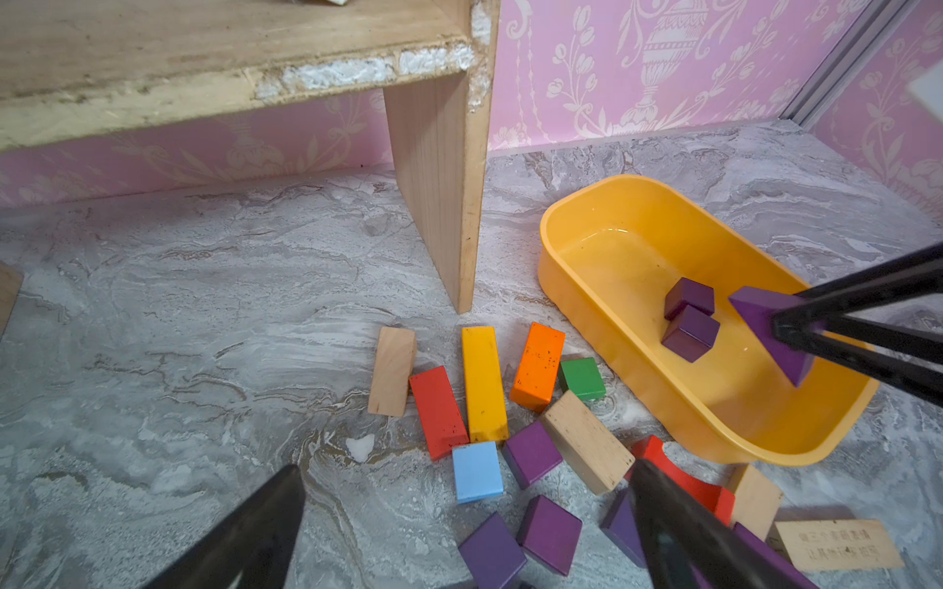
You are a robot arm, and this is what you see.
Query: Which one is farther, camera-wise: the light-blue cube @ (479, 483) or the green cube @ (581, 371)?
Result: green cube
